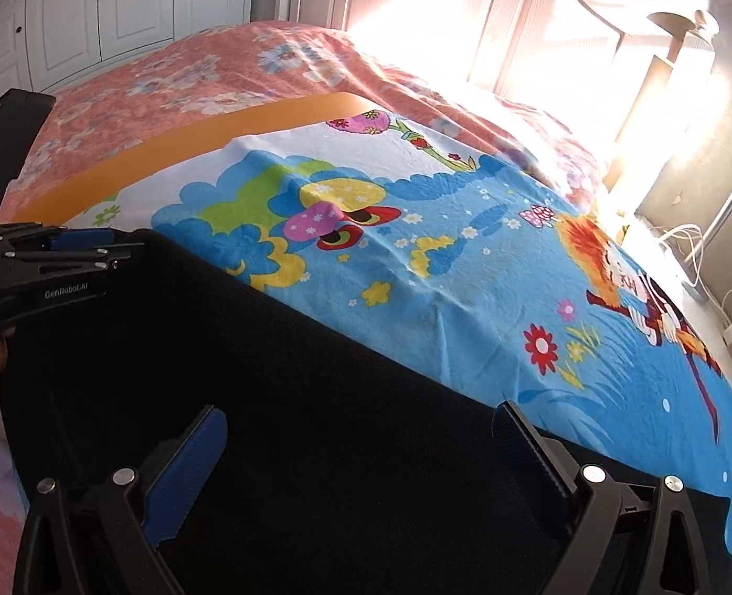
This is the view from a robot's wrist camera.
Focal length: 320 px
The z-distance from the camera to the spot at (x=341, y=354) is 14.8 cm.
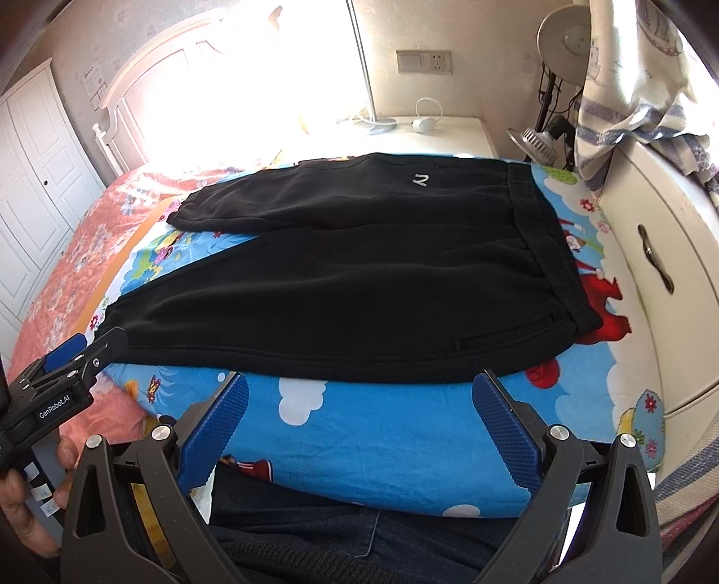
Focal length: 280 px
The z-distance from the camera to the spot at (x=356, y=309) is 30.5 cm.
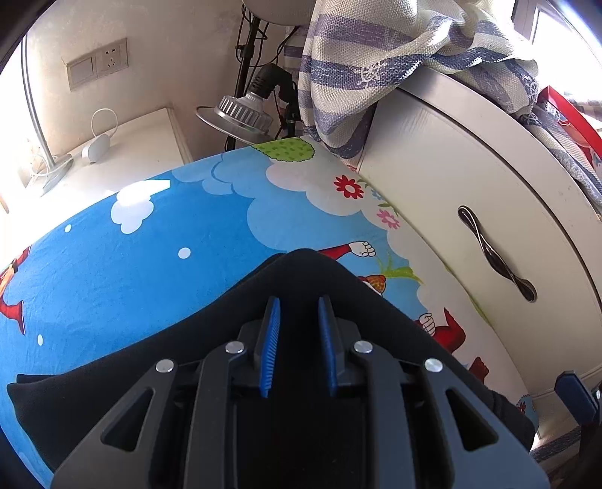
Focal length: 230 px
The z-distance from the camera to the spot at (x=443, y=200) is 20.8 cm.
